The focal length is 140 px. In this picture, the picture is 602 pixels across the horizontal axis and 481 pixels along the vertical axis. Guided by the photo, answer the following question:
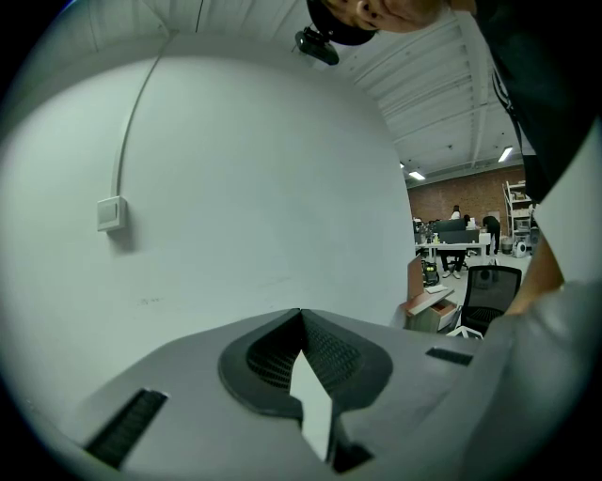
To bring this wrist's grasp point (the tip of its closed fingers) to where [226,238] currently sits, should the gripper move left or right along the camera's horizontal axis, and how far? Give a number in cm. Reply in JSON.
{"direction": "left", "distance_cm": 24.2}

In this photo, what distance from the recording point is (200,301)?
1.170 feet

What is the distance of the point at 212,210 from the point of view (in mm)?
394

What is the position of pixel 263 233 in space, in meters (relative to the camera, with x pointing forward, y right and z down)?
(0.478, -0.129, -0.023)

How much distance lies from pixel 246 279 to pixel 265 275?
6.5 cm

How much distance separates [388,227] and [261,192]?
0.916 m

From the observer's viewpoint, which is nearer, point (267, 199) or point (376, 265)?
point (267, 199)

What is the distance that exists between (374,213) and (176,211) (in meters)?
1.002

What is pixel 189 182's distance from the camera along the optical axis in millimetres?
356

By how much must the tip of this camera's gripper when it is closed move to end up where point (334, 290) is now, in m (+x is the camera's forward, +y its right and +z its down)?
(0.523, 0.146, 0.184)

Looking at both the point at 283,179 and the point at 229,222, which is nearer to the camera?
the point at 229,222

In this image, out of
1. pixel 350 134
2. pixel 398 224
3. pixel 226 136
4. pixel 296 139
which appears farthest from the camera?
pixel 398 224

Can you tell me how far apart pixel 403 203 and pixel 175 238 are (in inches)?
64.69

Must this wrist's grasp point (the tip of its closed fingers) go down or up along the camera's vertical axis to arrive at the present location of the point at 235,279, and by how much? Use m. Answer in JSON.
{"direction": "down", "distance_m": 0.072}

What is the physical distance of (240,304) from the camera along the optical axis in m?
0.418

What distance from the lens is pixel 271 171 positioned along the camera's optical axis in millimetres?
504

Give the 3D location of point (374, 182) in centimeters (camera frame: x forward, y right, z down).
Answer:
(89.7, 51.8, -40.5)

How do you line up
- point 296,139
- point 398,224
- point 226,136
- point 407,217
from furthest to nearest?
point 407,217 → point 398,224 → point 296,139 → point 226,136

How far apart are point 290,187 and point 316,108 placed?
606mm

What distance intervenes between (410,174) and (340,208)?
435.4 cm

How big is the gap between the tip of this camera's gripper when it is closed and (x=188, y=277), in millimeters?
416

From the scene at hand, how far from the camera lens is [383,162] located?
3.335 ft

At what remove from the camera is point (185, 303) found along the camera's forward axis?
0.332 metres

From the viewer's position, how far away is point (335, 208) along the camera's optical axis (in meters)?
0.665

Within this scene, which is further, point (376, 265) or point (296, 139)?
point (376, 265)

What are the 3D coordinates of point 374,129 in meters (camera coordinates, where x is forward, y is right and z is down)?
(1.039, 0.686, -1.039)

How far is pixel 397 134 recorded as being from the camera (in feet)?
6.165
